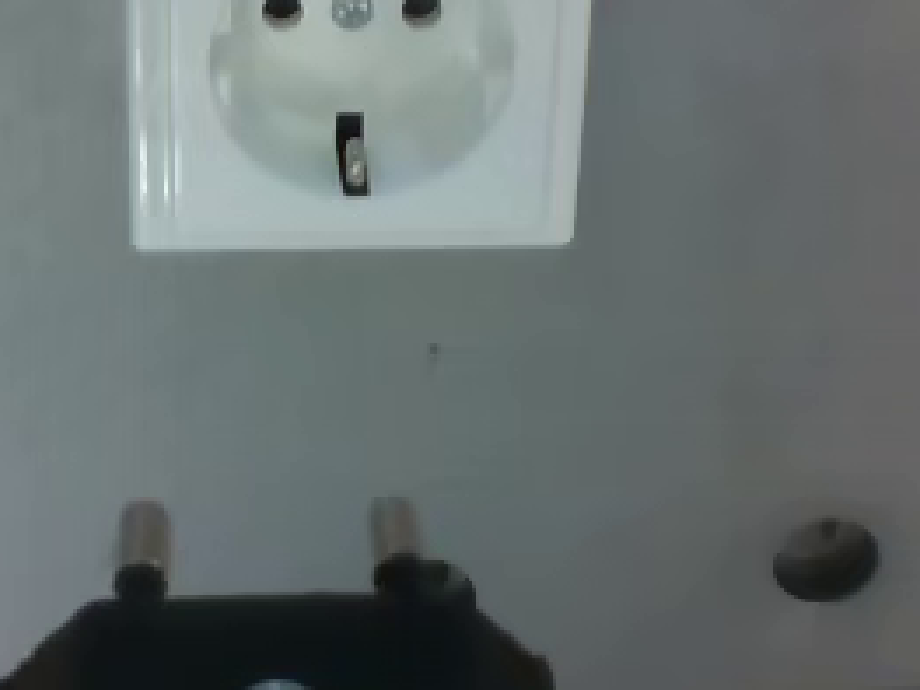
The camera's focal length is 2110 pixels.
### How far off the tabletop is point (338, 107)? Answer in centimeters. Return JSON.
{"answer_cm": 3.5}

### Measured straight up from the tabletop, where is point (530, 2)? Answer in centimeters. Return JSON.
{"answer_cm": 4.9}

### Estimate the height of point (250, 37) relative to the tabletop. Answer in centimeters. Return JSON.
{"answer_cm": 3.7}

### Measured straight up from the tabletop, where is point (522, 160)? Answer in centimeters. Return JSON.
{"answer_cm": 4.9}

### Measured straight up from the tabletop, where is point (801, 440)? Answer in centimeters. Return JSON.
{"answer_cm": 0.0}

